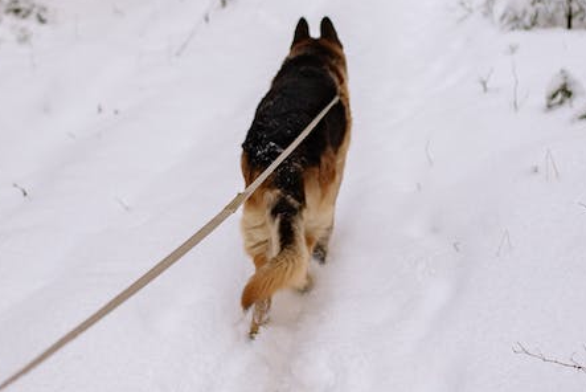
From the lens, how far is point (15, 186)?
4464mm

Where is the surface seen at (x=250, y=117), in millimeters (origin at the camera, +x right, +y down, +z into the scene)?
(-408, -758, 5685)

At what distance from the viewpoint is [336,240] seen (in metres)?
3.99

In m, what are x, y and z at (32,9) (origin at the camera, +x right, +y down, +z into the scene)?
(-3.61, -2.58, 8.04)

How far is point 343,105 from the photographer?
3.97 meters

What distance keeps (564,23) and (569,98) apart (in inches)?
86.0

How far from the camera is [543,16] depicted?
6387mm

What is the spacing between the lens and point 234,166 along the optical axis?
4751 millimetres

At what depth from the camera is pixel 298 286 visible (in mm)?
3152

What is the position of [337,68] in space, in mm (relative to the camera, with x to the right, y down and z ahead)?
(324, -945, 4399)

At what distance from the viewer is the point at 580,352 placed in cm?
279

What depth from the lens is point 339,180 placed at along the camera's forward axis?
144 inches

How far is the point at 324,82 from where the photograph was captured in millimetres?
3880
